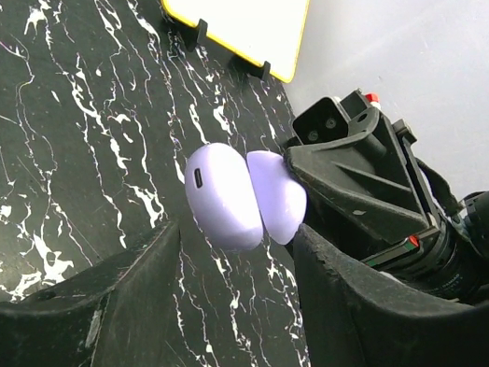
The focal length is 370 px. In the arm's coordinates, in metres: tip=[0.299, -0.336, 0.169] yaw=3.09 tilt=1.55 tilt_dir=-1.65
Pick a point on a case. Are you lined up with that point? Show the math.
Case: at (225, 196)
Spot straight below the gripper: (234, 233)
Gap right in the image ~ -0.013 m
Gap up in the image ~ 0.006 m
Image right, in the arm's axes = (cos(yaw), sin(yaw)) = (cos(3.09), sin(3.09)) = (-0.999, 0.052)
Image up, in the arm's axes = (-sin(yaw), cos(yaw)) = (-0.052, -0.999)
Move = gap right * image right + gap up * image up = -0.013 * (-0.999, 0.052) + 0.006 * (-0.052, -0.999) = (0.013, -0.007) m
Target = tip + move = (0.299, -0.336) + (0.013, -0.007) = (0.312, -0.343) m
Distance to move = sqrt(0.013**2 + (-0.007)**2) = 0.015 m
Lined up (within 0.02 m)? 0.015 < 0.02, so yes
